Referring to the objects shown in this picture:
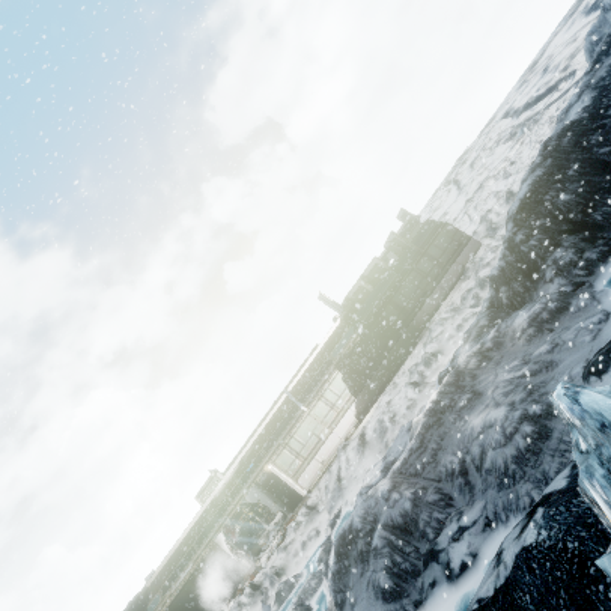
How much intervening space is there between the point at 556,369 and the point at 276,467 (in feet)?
66.1

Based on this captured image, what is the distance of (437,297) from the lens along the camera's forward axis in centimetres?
3021

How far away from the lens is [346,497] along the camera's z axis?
931 inches

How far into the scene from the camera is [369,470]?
76.7 ft

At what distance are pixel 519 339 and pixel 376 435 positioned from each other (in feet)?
37.6

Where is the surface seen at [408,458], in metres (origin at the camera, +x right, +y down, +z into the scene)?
(2.83, 4.32, 14.24)

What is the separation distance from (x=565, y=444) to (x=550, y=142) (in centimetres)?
1372

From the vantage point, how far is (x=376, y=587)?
12170mm

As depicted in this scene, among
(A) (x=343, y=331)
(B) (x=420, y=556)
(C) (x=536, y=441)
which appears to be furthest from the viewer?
(A) (x=343, y=331)

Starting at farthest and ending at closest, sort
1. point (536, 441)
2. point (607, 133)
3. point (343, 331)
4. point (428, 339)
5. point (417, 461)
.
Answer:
point (343, 331)
point (428, 339)
point (607, 133)
point (417, 461)
point (536, 441)

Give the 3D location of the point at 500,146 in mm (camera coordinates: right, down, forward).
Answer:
(17164, -14317, 46198)

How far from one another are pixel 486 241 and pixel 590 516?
25740 mm

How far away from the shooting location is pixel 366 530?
13622mm

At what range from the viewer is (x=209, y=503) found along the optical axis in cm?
3144

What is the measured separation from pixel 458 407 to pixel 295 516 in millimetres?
16403

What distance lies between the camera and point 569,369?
12011mm

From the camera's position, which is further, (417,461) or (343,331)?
(343,331)

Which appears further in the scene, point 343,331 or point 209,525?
point 209,525

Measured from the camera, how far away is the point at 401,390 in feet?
82.2

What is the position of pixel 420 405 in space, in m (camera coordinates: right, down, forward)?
(5.10, 4.56, 23.02)

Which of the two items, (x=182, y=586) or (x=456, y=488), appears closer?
(x=456, y=488)

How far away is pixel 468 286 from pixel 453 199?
23.8 meters

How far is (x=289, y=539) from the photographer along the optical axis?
25.0 metres
